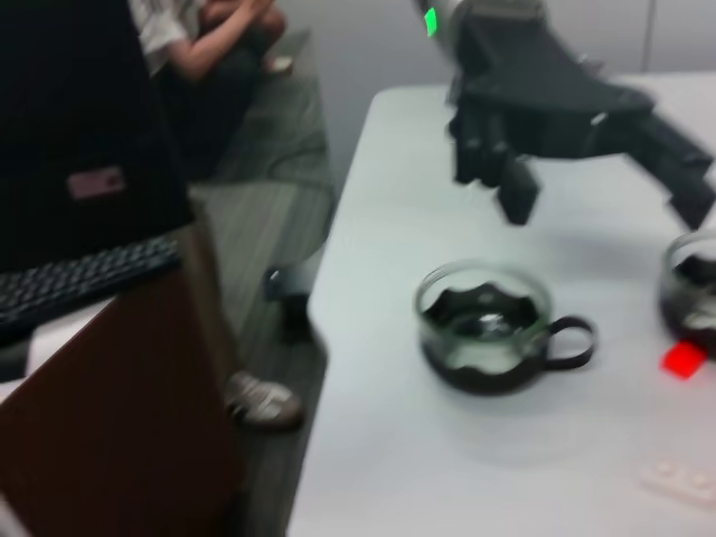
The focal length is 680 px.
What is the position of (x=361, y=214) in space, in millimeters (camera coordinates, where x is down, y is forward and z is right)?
(-47, 543, -2)

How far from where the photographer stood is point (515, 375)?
0.37m

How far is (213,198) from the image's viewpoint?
2095 mm

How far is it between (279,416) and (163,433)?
0.40 m

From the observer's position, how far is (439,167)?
1.926 feet

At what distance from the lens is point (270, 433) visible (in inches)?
51.46

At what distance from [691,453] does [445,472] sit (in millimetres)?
118

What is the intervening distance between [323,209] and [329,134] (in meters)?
0.96

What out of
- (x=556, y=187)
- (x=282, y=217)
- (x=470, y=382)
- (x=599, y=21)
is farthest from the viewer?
(x=282, y=217)

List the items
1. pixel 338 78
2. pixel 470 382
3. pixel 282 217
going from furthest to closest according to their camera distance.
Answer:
1. pixel 282 217
2. pixel 338 78
3. pixel 470 382

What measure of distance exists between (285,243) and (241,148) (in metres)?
0.64

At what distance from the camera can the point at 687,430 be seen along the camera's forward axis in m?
0.34

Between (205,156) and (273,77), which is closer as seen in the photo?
(205,156)

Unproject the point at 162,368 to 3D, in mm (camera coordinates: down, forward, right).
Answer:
(127, 896, -265)

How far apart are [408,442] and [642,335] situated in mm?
154

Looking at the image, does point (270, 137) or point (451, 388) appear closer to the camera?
point (451, 388)

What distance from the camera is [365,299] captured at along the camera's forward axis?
0.46 meters

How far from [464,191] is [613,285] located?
0.514 ft

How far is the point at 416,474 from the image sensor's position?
1.110ft

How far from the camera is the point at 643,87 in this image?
66.0cm

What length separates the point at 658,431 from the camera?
13.47 inches

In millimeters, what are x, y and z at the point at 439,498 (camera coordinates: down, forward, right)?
(108, 326, 36)

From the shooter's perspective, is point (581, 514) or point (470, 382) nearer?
point (581, 514)
